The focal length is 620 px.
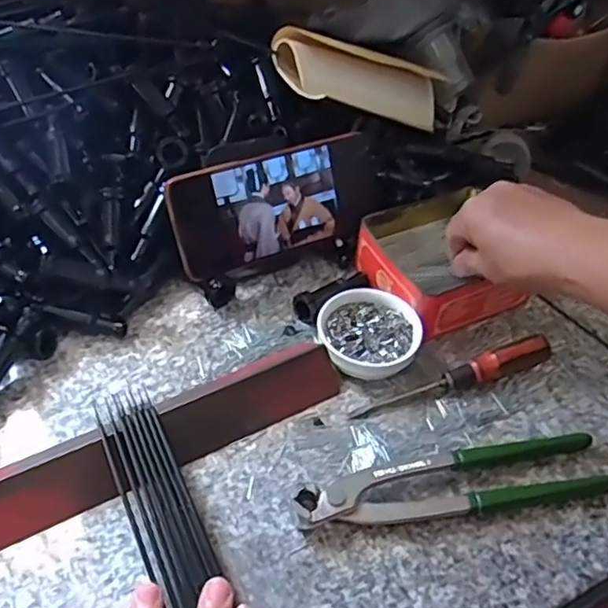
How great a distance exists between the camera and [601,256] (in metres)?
0.368

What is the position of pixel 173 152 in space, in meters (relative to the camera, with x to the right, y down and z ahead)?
(-0.105, -0.121, 0.503)

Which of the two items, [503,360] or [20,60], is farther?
[20,60]

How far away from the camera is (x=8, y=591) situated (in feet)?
1.082

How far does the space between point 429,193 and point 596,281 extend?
210 millimetres

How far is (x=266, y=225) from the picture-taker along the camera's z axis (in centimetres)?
48.3

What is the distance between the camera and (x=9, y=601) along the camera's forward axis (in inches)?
12.85

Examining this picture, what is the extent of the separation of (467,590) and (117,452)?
0.697 ft

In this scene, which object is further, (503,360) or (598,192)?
(598,192)

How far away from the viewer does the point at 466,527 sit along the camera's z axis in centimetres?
36.9

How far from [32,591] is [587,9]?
0.809 metres

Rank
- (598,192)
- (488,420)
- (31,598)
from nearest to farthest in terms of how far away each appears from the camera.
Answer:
1. (31,598)
2. (488,420)
3. (598,192)

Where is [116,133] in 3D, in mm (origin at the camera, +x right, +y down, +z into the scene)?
(-154, -141, 517)

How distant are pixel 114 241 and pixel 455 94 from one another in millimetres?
444

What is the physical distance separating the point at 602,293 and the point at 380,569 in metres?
0.204

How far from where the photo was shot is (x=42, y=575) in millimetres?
337

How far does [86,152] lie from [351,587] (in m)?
0.373

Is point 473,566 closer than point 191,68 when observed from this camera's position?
Yes

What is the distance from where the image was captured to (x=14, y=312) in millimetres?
421

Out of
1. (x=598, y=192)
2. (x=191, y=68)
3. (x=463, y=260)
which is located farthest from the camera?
(x=598, y=192)

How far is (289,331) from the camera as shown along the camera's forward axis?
0.468 metres

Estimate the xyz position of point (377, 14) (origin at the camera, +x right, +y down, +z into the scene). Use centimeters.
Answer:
(7.9, -31.3, 67.8)

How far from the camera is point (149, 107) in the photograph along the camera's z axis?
1.684 feet
